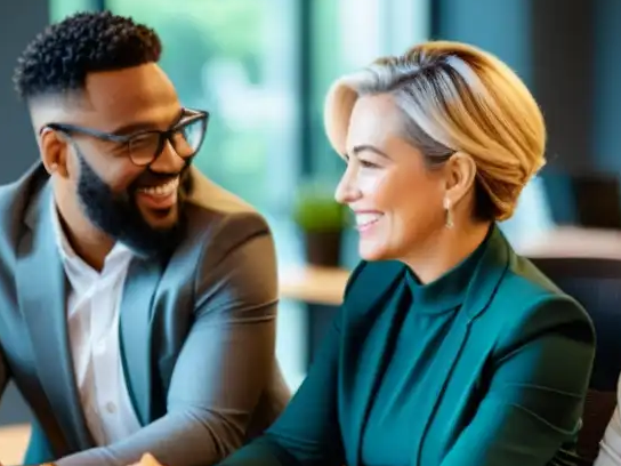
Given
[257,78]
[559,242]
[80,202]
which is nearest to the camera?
[80,202]

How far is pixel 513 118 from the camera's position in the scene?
222cm

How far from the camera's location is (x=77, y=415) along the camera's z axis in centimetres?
251

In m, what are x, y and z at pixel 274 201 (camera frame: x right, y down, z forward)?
(-0.18, -0.16, 7.70)

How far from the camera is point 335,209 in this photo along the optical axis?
20.7 feet

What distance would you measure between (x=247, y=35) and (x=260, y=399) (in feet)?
17.1

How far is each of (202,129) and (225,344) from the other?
1.21ft

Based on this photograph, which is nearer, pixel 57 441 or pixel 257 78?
pixel 57 441

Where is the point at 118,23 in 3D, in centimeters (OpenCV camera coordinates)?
(-31, -34, 249)

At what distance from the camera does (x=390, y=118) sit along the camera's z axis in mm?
2229

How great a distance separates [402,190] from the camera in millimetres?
2198

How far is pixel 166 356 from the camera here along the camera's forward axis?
2.45m

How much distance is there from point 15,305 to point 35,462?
0.33 m

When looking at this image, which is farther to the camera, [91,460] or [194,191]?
[194,191]

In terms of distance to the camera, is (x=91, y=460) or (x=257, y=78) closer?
(x=91, y=460)

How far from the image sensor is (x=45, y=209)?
8.38 ft

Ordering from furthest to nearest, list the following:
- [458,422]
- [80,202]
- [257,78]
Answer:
[257,78]
[80,202]
[458,422]

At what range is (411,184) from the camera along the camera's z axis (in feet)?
7.21

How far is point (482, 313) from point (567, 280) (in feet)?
0.82

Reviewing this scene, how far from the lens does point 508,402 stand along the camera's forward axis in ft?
6.69

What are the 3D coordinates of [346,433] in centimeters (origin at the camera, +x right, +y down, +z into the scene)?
(5, 30, 230)

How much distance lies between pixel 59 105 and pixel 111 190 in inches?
6.7

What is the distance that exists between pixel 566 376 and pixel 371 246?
0.35 m
